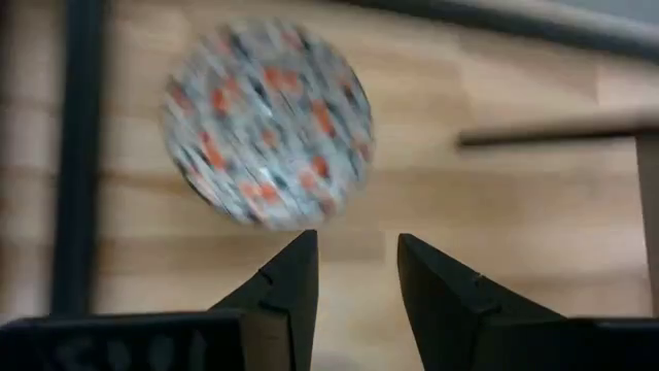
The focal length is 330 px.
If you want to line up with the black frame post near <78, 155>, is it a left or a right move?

left

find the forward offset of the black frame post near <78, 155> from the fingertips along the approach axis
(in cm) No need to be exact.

10 cm

